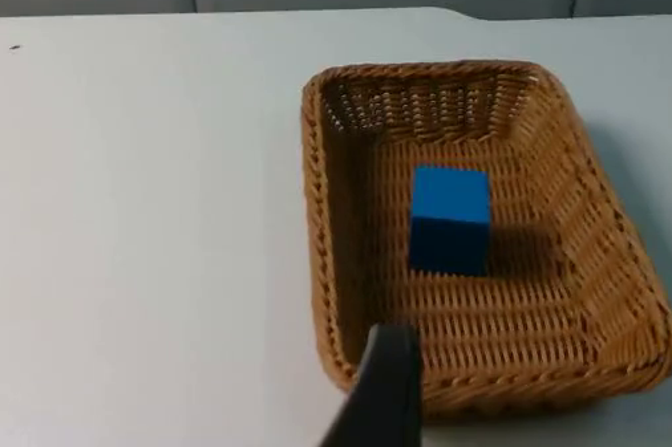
> How long is the blue cube at (x=450, y=218) (m)? Answer in JSON.
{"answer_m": 0.069}
> I'm about to grab the blue cube at (x=450, y=218). How wide is it (m)? Answer in JSON.
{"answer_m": 0.049}
> Please estimate how far the basket at (x=332, y=248) lies from the blue cube at (x=450, y=218). (Unit: m) Answer in JSON.
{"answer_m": 0.077}
